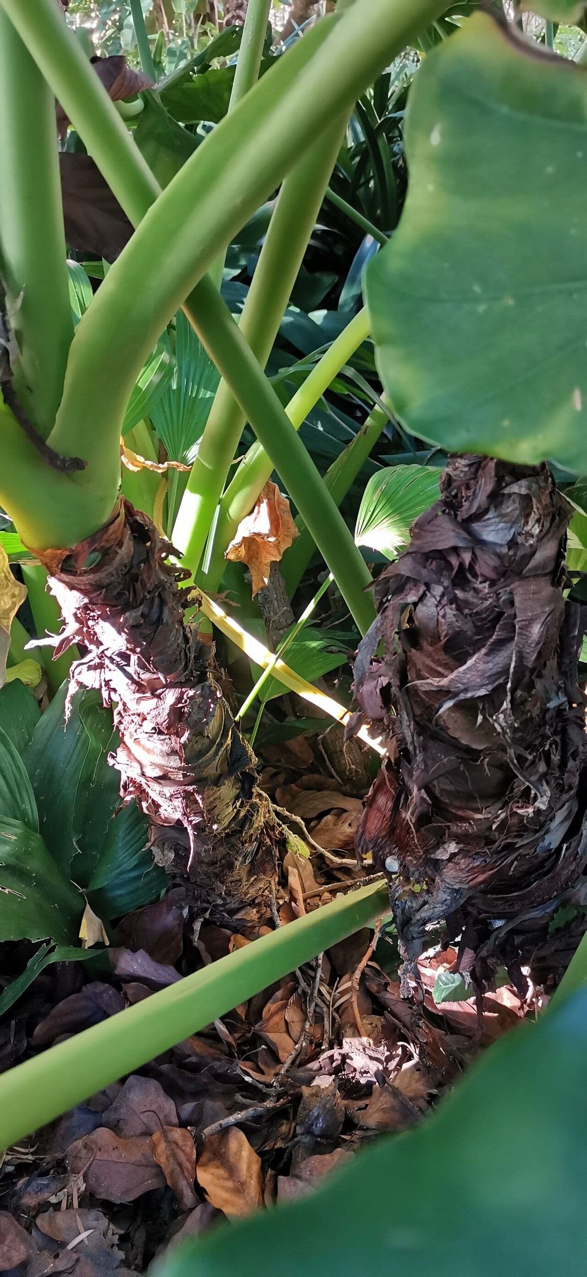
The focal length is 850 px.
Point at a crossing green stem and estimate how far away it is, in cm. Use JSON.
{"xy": [261, 336], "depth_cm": 62.4}
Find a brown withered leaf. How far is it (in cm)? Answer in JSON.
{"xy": [263, 535], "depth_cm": 73.0}
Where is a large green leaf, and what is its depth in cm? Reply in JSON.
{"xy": [88, 807], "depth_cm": 76.4}
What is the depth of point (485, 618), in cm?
46.3
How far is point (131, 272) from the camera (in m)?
0.409
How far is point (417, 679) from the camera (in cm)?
49.4
